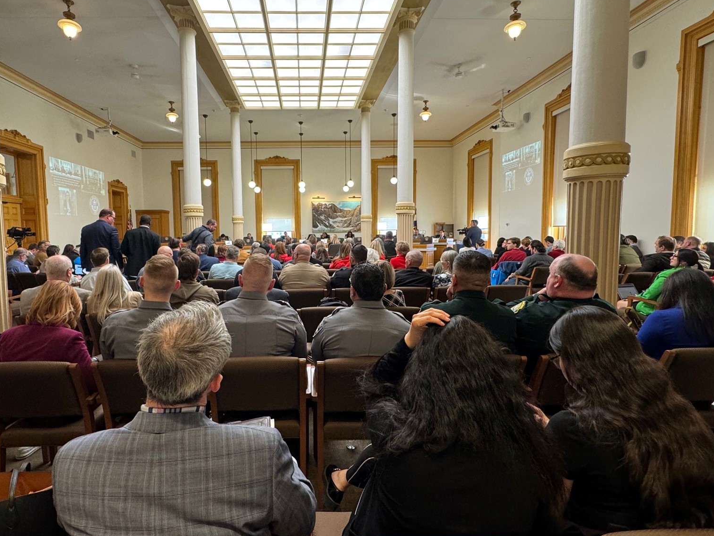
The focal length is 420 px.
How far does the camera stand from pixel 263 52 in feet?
27.8

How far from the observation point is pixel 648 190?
25.7 ft

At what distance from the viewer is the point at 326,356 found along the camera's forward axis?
2.18 metres

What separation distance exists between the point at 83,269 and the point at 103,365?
5148 mm

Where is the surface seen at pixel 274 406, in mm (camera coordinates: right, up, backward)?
(-389, -637, -1938)

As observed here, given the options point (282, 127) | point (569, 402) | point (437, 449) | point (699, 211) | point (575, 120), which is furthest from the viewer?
point (282, 127)

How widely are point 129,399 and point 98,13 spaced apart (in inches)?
290

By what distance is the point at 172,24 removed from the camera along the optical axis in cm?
713

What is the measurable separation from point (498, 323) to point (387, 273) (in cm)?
152

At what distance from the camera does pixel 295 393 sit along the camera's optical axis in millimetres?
1947

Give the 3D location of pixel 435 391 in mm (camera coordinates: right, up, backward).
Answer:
(174, -284, -1001)

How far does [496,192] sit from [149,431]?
1423 cm

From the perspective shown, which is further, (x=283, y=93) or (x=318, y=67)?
(x=283, y=93)

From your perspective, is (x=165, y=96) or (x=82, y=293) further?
(x=165, y=96)

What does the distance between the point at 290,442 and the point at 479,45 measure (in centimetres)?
899

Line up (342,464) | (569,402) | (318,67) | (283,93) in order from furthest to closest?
1. (283,93)
2. (318,67)
3. (342,464)
4. (569,402)

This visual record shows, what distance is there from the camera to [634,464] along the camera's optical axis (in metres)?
1.01

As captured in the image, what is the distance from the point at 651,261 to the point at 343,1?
19.1 feet

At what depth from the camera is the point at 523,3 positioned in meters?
7.18

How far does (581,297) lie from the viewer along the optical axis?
2301 mm

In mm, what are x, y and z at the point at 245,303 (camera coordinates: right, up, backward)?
(-637, -196, -2321)

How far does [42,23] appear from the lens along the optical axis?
21.6 feet

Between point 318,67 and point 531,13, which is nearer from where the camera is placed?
point 531,13
